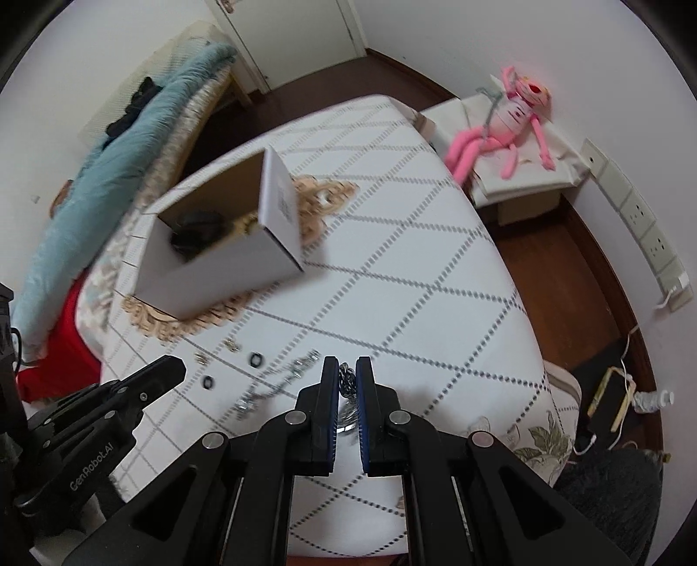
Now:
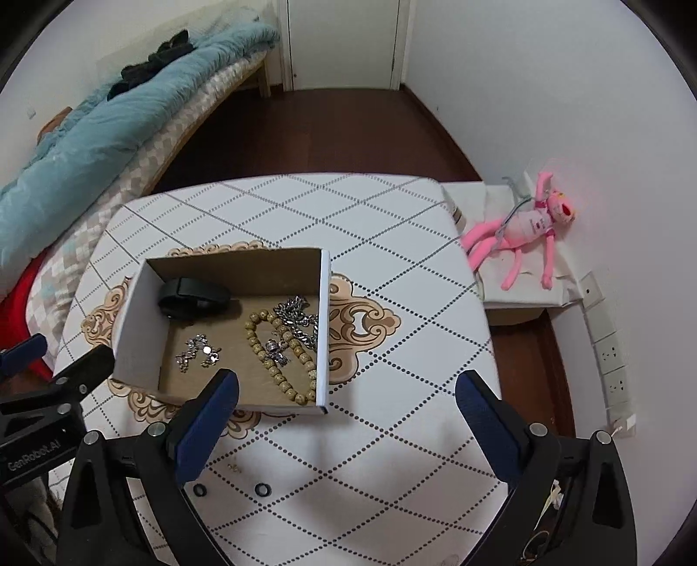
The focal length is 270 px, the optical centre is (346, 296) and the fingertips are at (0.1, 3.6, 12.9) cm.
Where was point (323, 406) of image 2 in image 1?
[266, 227]
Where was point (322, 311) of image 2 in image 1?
[266, 176]
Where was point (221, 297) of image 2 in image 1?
[214, 218]
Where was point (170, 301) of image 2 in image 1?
[178, 237]
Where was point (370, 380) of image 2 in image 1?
[338, 235]
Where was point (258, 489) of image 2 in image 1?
[252, 361]
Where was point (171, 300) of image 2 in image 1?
[179, 235]
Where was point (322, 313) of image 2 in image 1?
[266, 177]
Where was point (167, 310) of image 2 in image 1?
[179, 247]
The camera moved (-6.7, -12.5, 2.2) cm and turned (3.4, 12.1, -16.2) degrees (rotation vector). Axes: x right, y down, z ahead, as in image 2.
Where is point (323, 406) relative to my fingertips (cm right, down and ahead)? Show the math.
Match in image 1: (266, 227)
Lens distortion: small
With the camera's turn undone = (266, 227) rotated by (-3.4, -12.1, 16.2) degrees = (224, 210)
Shift in y = 210 - 406 = -196 px
Pixels from centre = 210 - 296 = -86 px
Depth = (focal length * move down - pixels from centre * move ahead) / shift = (270 * (-12.5) - (-86) * 2.2) / (-196) = (-3375 - (-189.2)) / (-196) = -3185.8 / (-196) = 16.3 cm
Right of the camera ≈ -1.5 cm
Down from the camera ≈ 7.1 cm
Offset = (right, down, depth) - fingertips = (-1.5, 7.1, 16.3) - (0.1, 3.6, 12.9) = (-1.6, 3.5, 3.4) cm
Between the fingers? no
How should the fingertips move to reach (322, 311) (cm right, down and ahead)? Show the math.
Match in image 1: (266, 176)
Lens distortion: too large to triangulate
Depth ≈ 18.2 cm
Right of the camera = (x - centre x) * depth / focal length = (322 - 346) * 18.2 / 270 = -1.6 cm
Down from the camera = (y - centre y) * depth / focal length = (311 - 296) * 18.2 / 270 = 1.0 cm
Offset = (right, down, depth) - fingertips = (-1.6, 1.0, 18.2) - (0.1, 3.6, 12.9) = (-1.7, -2.6, 5.3) cm
Between the fingers? no
